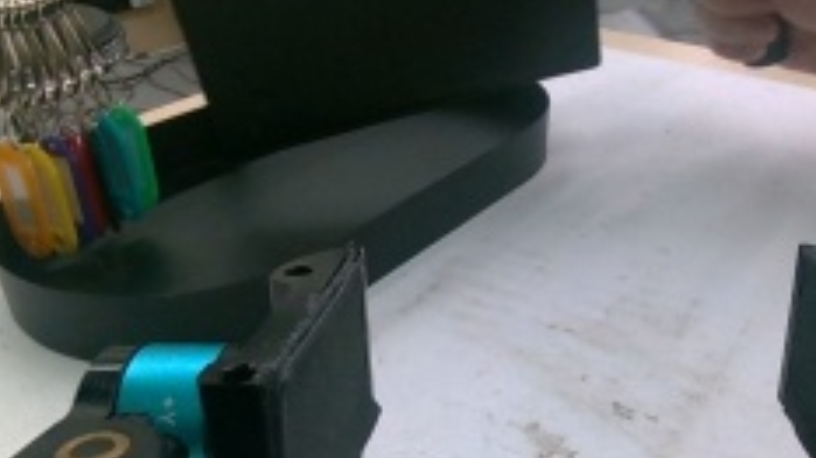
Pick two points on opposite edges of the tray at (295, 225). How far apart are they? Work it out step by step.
Actual size ~ 23.1 cm
Edges: (6, 297), (525, 180)
Size in pixels = sqrt((525 - 6)**2 + (297 - 180)**2) = 532 px
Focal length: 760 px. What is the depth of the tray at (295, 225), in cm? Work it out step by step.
Depth = focal length * actual size / size in pixels = 760 * 23.1 / 532 = 33.0 cm
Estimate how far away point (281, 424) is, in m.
0.076
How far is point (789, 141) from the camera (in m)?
0.455
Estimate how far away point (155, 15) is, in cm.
254.0
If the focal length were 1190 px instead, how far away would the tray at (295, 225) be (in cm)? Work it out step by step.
Depth = focal length * actual size / size in pixels = 1190 * 23.1 / 532 = 51.7 cm
